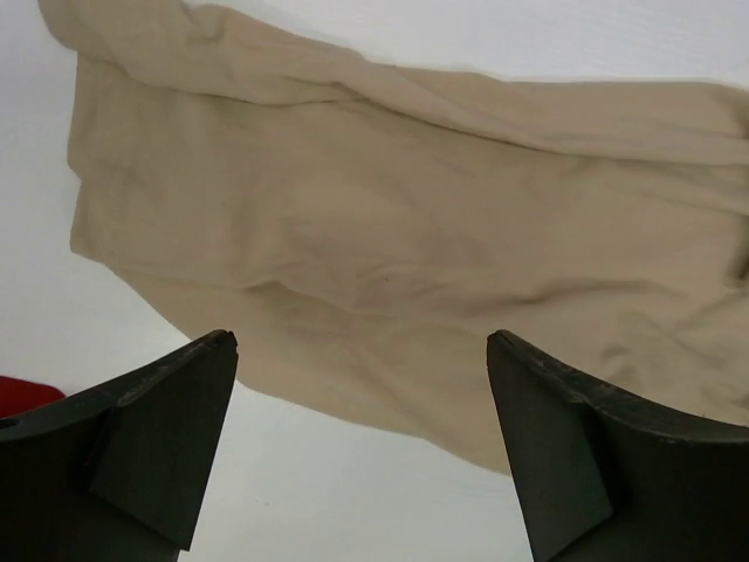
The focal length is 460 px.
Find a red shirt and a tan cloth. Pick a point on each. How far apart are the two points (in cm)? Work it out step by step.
Red shirt: at (23, 392), depth ≈ 28.6 cm
Tan cloth: at (386, 211), depth ≈ 26.3 cm
Difference in the image plane ≈ 25.4 cm
Depth difference = 28.6 − 26.3 = 2.3 cm
Straight-line distance = √(difference in the image plane² + depth difference²) = √(25.4² + 2.3²) = 25.5 cm
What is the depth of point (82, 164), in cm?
25.4
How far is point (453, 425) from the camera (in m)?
0.29
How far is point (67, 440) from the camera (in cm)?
7.0
